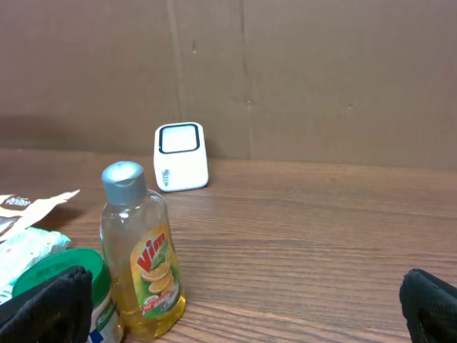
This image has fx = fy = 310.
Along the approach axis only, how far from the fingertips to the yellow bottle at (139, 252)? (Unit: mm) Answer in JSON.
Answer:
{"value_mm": 126}
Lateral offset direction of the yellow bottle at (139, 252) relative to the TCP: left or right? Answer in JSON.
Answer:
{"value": "left"}
